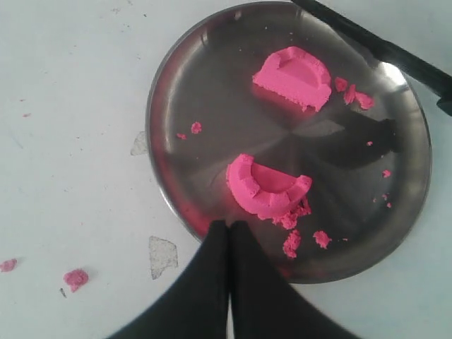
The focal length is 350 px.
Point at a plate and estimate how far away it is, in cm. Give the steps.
Pixel: (203, 84)
Edges: (159, 67), (413, 224)
Apparent size = √((413 - 159)² + (224 - 67)²) = 299 px
Real size ≈ 26.5 cm
Depth = focal length · real size / apparent size = 350 · 26.5 / 299 = 31.0 cm
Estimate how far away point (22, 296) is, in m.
0.247
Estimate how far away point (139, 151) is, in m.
0.295
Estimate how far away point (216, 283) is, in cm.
7.8
